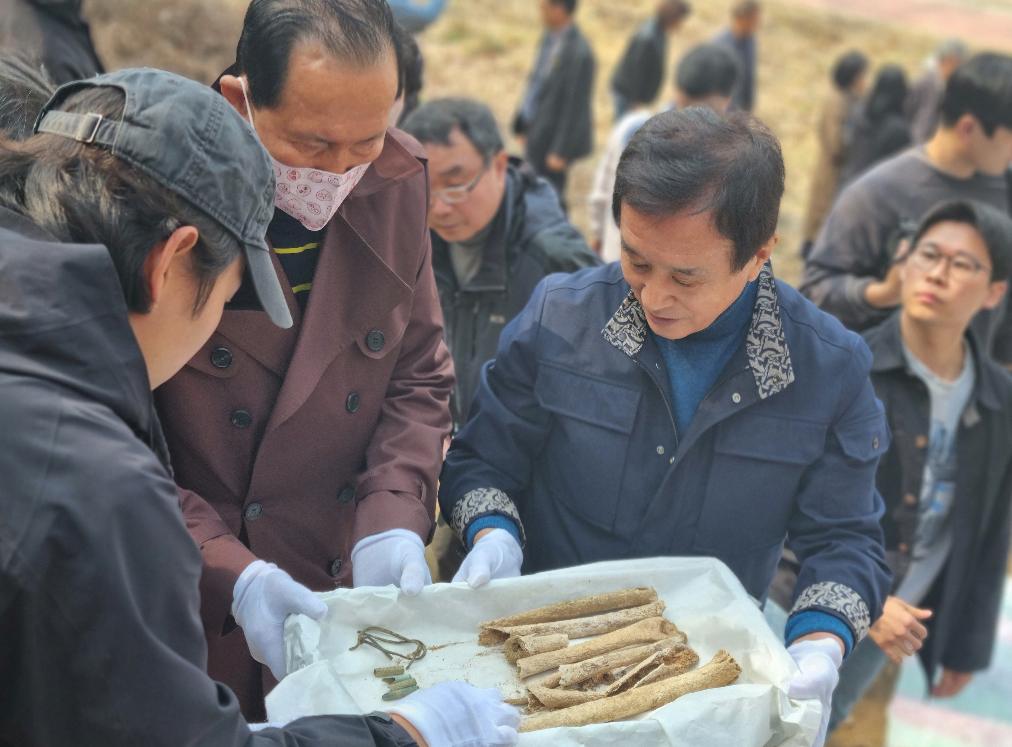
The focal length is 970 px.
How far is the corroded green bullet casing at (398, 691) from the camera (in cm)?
168.1
